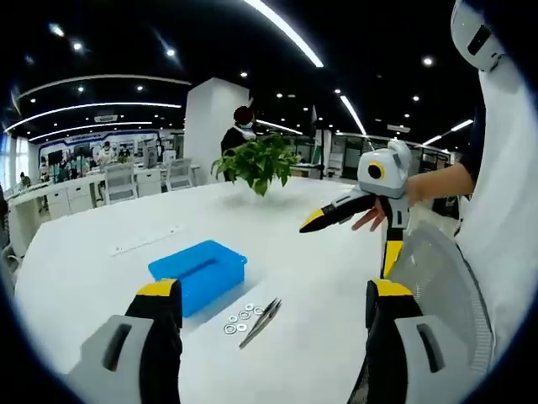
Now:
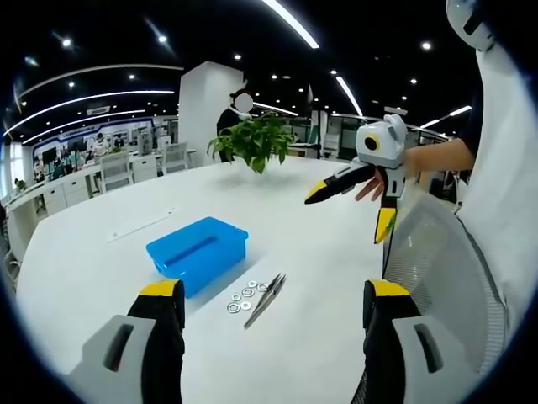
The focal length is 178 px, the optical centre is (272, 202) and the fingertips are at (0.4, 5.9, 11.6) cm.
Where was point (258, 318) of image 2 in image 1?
[254, 339]
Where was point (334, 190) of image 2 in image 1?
[332, 219]
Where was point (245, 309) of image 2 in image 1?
[240, 330]
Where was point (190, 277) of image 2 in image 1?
[190, 296]
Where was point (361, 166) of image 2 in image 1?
[362, 195]
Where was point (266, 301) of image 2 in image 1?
[262, 324]
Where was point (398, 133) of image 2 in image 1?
[402, 160]
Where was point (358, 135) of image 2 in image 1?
[361, 163]
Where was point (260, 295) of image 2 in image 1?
[256, 318]
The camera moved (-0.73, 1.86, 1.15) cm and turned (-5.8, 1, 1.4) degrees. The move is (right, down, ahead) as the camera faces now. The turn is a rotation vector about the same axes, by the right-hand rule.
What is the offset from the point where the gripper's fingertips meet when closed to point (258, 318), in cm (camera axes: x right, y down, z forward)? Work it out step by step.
Same point in image 1: (254, 339)
Lens distortion: too large to triangulate
Estimated depth ≈ 20.8 cm
Right of the camera ≈ -1.9 cm
Down from the camera ≈ 15.9 cm
Offset = (right, down, depth) - fingertips = (-1.9, 15.9, 20.8) - (0.4, 5.9, 11.6) = (-2.3, 10.0, 9.2) cm
If I closed now, would that point be between the fingertips? no
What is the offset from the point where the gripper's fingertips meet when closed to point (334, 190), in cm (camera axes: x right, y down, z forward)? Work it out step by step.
Same point in image 1: (332, 219)
Lens distortion: too large to triangulate
Estimated depth ≈ 28.5 cm
Right of the camera ≈ 10.4 cm
Down from the camera ≈ -2.0 cm
Offset = (right, down, depth) - fingertips = (10.4, -2.0, 28.5) - (0.4, 5.9, 11.6) = (10.0, -7.9, 16.9) cm
If I closed now, would that point be between the fingertips? no
